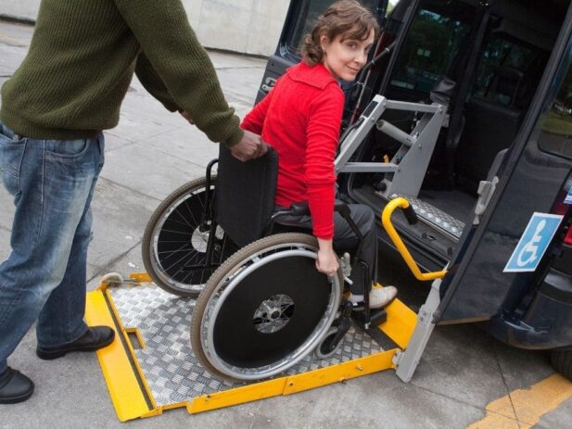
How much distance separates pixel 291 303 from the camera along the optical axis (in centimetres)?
226

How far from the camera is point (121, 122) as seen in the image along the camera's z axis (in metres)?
6.08

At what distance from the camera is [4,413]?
6.42ft

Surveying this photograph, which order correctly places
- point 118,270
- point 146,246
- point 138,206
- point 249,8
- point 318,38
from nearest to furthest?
point 318,38 → point 146,246 → point 118,270 → point 138,206 → point 249,8

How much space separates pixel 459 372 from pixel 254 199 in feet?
5.37

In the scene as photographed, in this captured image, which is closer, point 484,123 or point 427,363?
point 427,363

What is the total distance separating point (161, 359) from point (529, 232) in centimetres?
171

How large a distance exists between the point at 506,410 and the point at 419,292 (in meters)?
1.08

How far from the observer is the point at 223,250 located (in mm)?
2606

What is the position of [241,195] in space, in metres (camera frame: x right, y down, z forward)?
(-0.19, -0.08, 2.21)

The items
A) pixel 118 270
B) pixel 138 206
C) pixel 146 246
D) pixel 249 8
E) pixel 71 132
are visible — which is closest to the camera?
pixel 71 132

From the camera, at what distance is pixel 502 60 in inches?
168

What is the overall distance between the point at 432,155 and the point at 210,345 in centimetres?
299

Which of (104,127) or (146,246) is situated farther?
(146,246)

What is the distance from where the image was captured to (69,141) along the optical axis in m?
1.73

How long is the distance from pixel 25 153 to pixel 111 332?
3.35 feet

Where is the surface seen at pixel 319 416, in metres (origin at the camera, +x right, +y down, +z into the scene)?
(0.15, 0.91, 2.33)

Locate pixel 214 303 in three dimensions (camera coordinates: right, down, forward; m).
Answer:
(-0.28, 0.35, 2.02)

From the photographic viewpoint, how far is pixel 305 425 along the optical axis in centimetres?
226

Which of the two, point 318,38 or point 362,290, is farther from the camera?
point 362,290

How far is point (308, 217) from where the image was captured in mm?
2196

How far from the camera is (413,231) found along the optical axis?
328cm

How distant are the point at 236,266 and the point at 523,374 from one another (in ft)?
6.72
